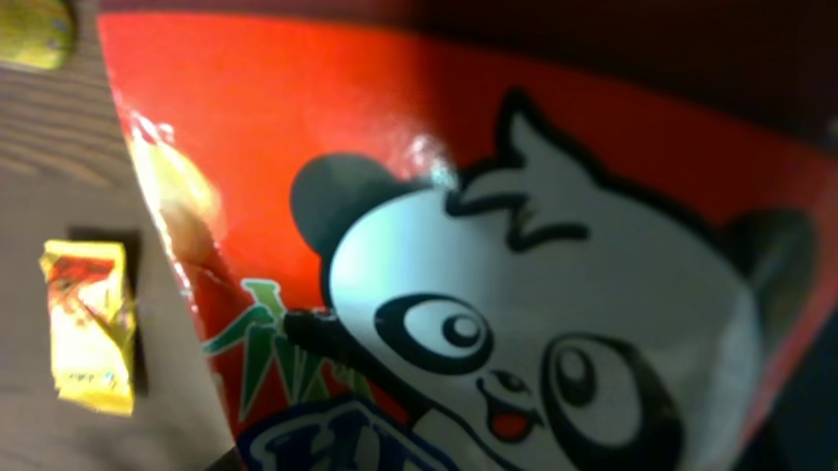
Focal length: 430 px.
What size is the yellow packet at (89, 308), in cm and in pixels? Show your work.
Actual size ≈ 12.8 cm
Opposite edges: (83, 242), (100, 410)
Apparent size = √((100 − 83)² + (410 − 242)²) = 169 px
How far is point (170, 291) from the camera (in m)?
0.304
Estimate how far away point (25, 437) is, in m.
0.356
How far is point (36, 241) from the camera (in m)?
0.320
